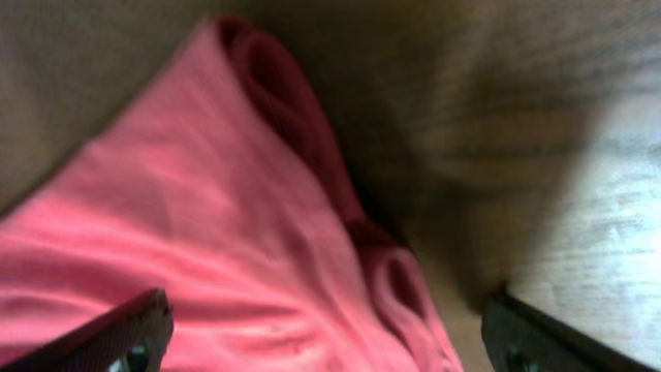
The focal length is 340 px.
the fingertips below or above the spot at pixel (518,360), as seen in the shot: above
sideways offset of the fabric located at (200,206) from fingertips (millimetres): 42 left
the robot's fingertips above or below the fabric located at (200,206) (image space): below
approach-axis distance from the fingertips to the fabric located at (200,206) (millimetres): 26
